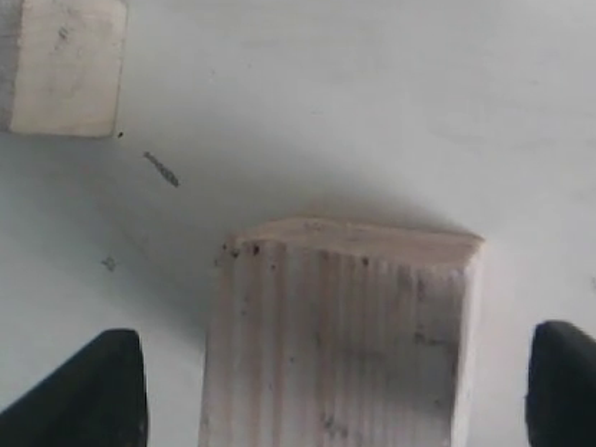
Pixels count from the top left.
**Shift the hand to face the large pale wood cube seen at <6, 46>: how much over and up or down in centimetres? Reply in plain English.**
Getting the TCP in line with the large pale wood cube seen at <6, 46> takes 7.6 centimeters to the left and 4.5 centimeters up.

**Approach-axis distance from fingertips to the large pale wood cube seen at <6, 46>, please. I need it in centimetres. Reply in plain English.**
The fingertips would draw even with the large pale wood cube seen at <6, 46> after a forward move of 6.7 centimeters.

